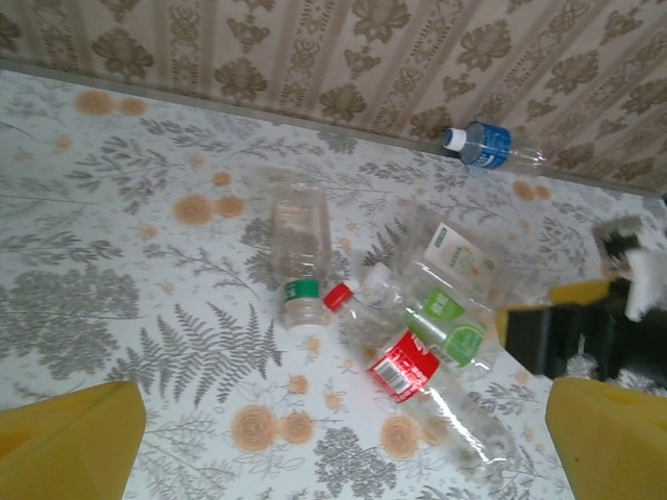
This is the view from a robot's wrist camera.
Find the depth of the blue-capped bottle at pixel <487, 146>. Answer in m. 0.582 m
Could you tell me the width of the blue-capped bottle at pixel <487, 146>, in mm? 61 mm
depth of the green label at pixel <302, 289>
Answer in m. 0.399 m
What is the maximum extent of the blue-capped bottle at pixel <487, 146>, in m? 0.157 m
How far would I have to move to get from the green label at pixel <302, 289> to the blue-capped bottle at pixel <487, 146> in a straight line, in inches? 14.3 in
